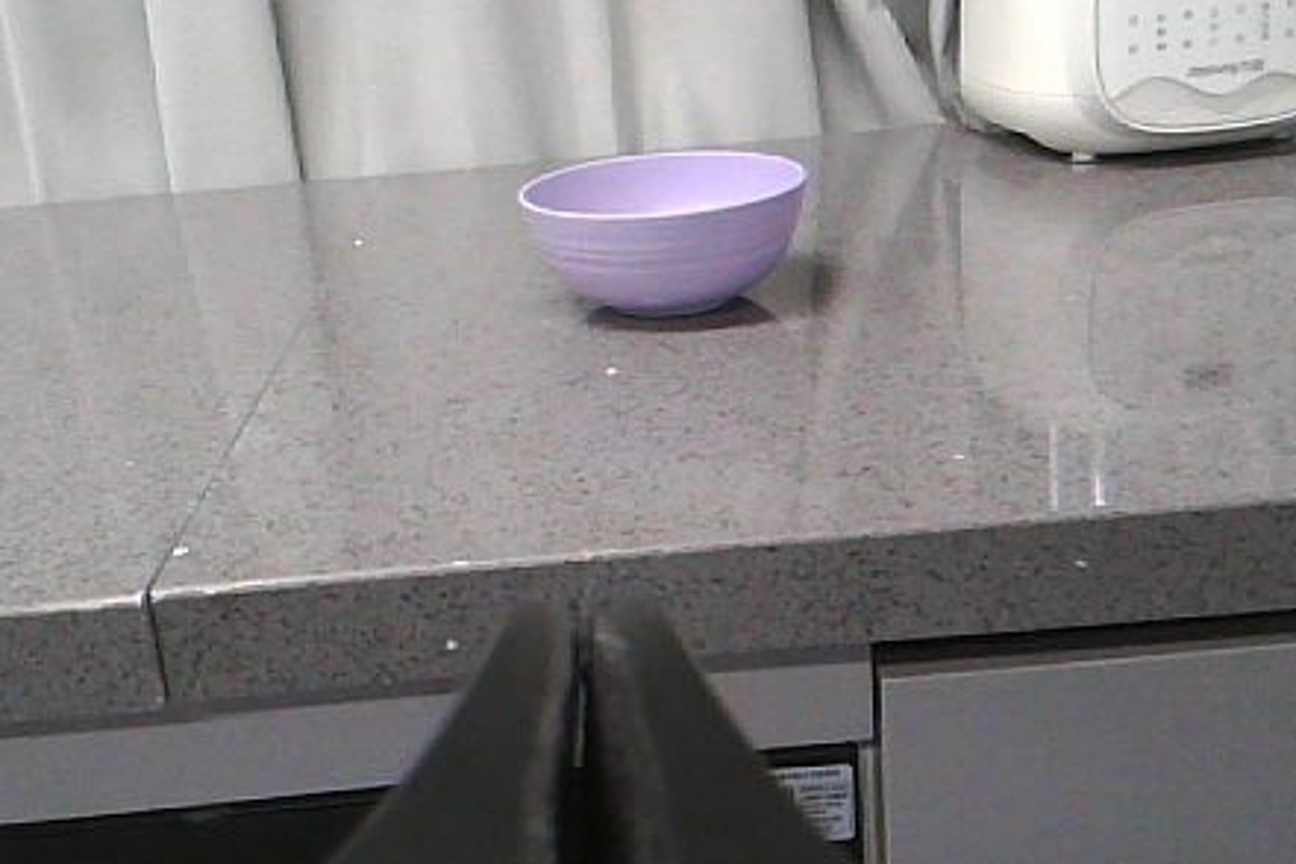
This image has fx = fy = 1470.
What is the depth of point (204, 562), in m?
0.478
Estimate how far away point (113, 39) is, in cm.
105.5
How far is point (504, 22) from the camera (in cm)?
105.5
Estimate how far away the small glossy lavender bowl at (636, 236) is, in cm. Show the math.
Physical span ≈ 11.4 cm
Opposite edges: (539, 244), (794, 224)
Span in the image = √((794 − 539)² + (244 − 224)²) = 256 px
Distance = focal length × physical span ÷ span in the image = 1470 × 11.4 ÷ 256 = 65.5 cm
